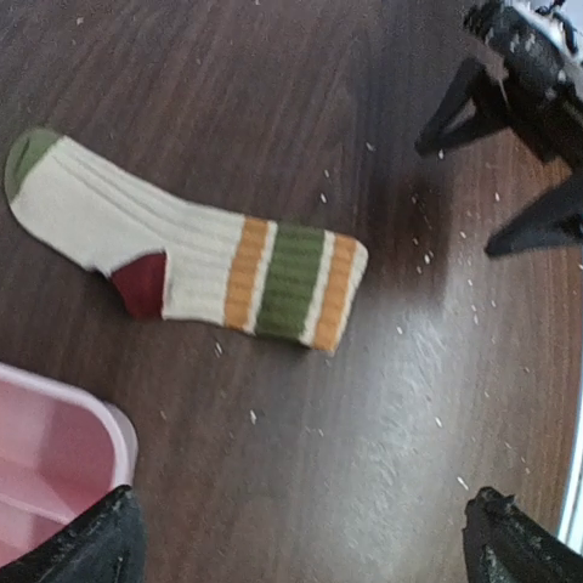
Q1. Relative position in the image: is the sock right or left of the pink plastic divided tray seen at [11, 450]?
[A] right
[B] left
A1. A

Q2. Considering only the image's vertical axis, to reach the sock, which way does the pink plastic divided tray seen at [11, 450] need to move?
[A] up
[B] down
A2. A

